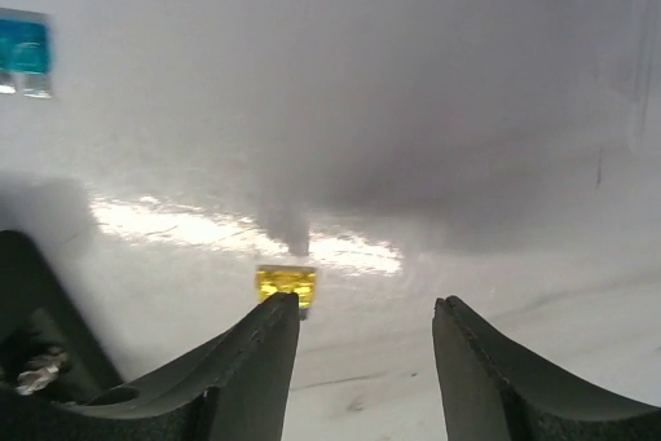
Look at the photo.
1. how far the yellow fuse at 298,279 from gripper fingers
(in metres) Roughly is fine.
0.03 m.
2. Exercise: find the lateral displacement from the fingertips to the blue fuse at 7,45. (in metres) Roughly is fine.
Left: 0.09 m.
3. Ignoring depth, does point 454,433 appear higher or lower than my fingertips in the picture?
Lower.
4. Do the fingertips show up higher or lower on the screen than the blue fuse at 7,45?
Lower.
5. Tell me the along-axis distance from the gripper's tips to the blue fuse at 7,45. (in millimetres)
37 mm.
